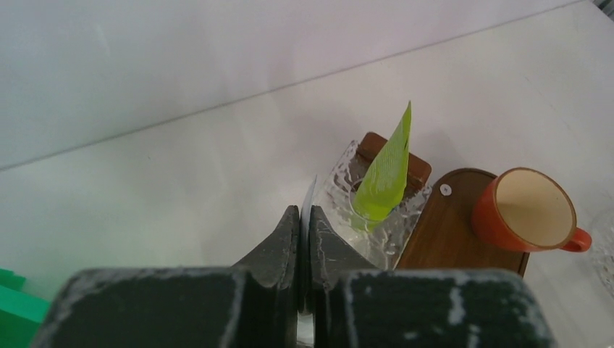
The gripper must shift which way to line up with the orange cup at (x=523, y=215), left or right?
right
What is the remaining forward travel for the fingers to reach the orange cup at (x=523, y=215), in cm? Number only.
4
